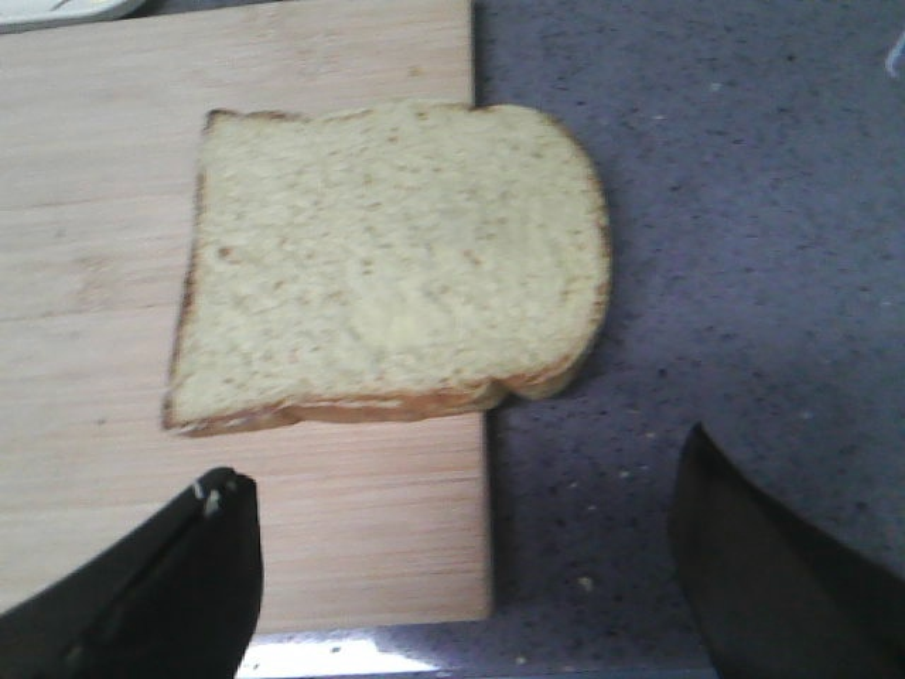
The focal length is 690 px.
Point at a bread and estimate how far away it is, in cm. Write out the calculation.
Pixel: (400, 260)
Edges: (188, 273), (608, 253)
Apparent size = √((608 − 188)² + (273 − 253)²) = 420 px
Real size ≈ 14.0 cm
Depth = focal length × real size / apparent size = 690 × 14.0 / 420 = 23.0 cm
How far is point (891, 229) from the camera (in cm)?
25.2
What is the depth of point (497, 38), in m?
0.296
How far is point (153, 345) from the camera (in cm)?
24.9
